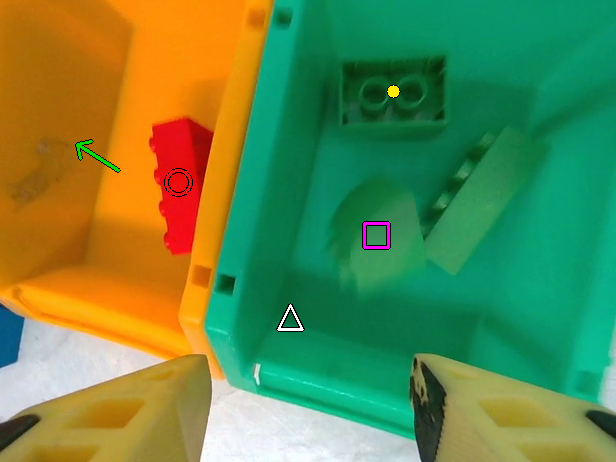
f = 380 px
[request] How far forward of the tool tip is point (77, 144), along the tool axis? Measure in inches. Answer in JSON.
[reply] {"estimate_in": 5.0}
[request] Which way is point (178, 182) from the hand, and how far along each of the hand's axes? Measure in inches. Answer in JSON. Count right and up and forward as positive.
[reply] {"right_in": -2.4, "up_in": 0.6, "forward_in": 4.0}
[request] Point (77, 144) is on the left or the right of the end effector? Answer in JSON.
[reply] {"estimate": "left"}
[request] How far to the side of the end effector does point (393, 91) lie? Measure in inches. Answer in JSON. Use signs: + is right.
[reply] {"right_in": 1.6}
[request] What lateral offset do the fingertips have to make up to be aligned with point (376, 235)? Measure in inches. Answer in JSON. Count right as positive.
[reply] {"right_in": 1.2}
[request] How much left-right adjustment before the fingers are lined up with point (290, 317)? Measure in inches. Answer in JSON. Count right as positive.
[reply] {"right_in": -0.4}
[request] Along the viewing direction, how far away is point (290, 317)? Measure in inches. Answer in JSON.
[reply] {"estimate_in": 7.9}
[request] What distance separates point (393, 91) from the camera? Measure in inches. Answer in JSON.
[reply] {"estimate_in": 6.9}
